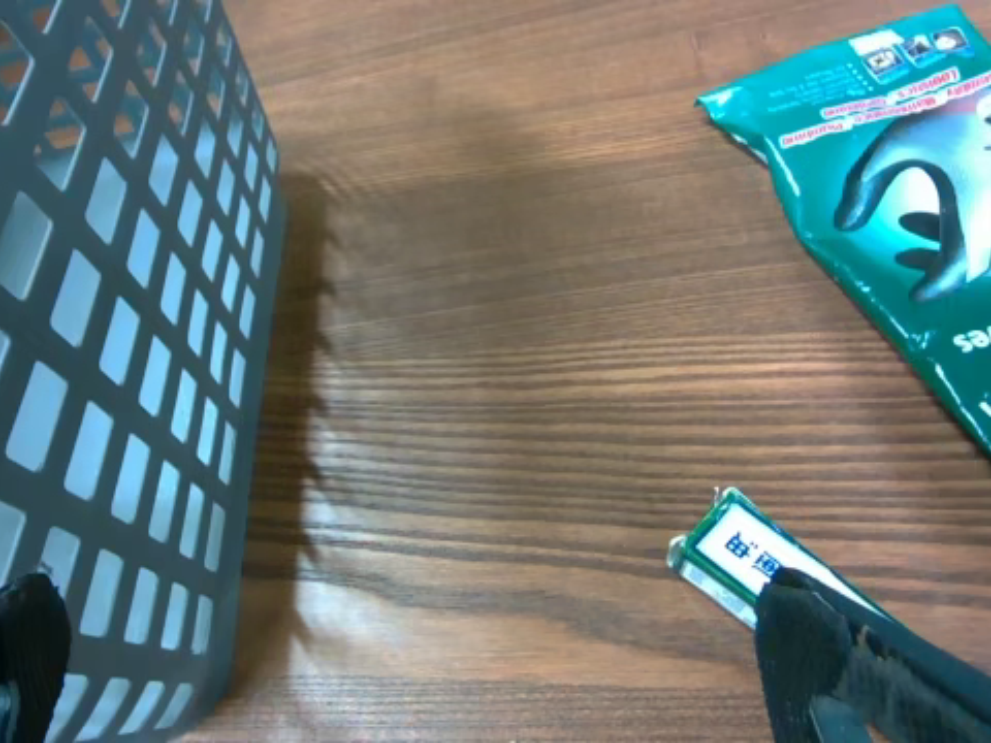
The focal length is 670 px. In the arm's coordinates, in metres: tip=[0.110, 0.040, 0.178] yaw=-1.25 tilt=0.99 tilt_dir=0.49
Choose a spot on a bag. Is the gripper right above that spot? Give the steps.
Bag: pixel (911, 141)
Where the gripper would land: (534, 697)
Gap right in the image ≈ 0.202 m
Gap up in the image ≈ 0.239 m
Image right, in the arm's axes = (cos(yaw), sin(yaw)) = (cos(-1.25), sin(-1.25)) = (0.315, -0.949)
Image up, in the arm's axes = (-sin(yaw), cos(yaw)) = (0.949, 0.315)
Move = gap right · image right + gap up · image up = 0.202 · (0.315, -0.949) + 0.239 · (0.949, 0.315) = (0.290, -0.116) m
Goal = tip + move = (0.110, 0.040) + (0.290, -0.116) = (0.400, -0.076) m
Distance to move = √(0.290² + (-0.116)²) = 0.312 m
Lined up (within 0.02 m)? 0.312 ≥ 0.02, so no
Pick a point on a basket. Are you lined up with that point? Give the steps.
Basket: pixel (3, 331)
Where the gripper would land: (534, 697)
Gap right in the image ≈ -0.103 m
Gap up in the image ≈ 0.069 m
Image right, in the arm's axes = (cos(yaw), sin(yaw)) = (cos(-1.25), sin(-1.25)) = (0.315, -0.949)
Image up, in the arm's axes = (-sin(yaw), cos(yaw)) = (0.949, 0.315)
Move = gap right · image right + gap up · image up = -0.103 · (0.315, -0.949) + 0.069 · (0.949, 0.315) = (0.033, 0.119) m
Goal = tip + move = (0.110, 0.040) + (0.033, 0.119) = (0.143, 0.159) m
Distance to move = √(0.033² + 0.119²) = 0.123 m
Lined up (within 0.02 m)? 0.123 ≥ 0.02, so no
